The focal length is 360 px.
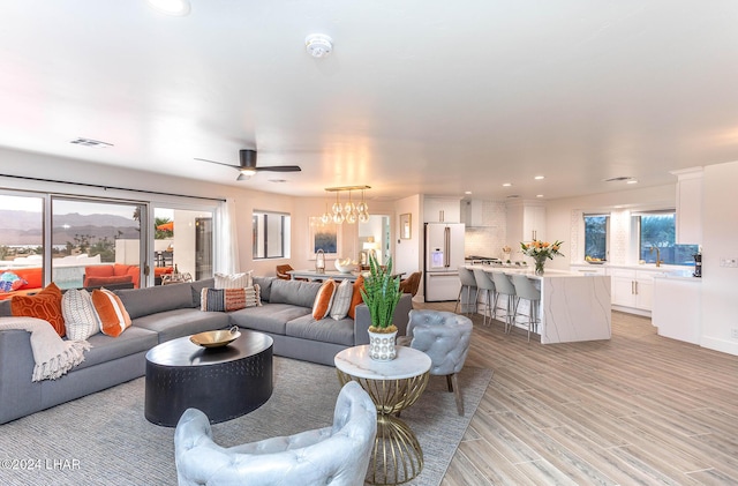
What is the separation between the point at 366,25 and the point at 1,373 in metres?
3.60

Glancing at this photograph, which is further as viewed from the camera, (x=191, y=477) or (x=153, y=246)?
(x=153, y=246)

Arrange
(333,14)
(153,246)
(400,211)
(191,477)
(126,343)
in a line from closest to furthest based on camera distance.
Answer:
1. (191,477)
2. (333,14)
3. (126,343)
4. (153,246)
5. (400,211)

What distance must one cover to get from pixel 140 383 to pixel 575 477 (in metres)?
3.82

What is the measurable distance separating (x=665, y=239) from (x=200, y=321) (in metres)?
8.54

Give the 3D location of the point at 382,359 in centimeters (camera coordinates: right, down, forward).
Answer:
(9, 77, 239)

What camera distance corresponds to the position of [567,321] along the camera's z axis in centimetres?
519

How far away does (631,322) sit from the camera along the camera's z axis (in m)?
6.43

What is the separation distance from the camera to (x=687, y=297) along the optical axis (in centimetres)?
515

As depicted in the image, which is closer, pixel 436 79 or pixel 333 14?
pixel 333 14

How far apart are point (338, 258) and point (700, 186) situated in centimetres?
688

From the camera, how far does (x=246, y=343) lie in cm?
340

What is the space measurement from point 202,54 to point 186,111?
108cm

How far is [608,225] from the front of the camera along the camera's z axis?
7.95 meters

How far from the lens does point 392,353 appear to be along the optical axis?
240 cm

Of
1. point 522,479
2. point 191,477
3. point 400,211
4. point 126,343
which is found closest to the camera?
point 191,477

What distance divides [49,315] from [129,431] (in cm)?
160

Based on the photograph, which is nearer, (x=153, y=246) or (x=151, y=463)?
(x=151, y=463)

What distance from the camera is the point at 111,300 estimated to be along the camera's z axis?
3.82m

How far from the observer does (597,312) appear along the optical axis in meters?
5.29

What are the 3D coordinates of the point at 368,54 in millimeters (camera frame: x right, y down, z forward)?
(-3, -1067, 2041)

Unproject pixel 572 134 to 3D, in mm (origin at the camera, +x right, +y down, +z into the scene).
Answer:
(2006, -1068, 3543)

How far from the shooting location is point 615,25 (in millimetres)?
1764
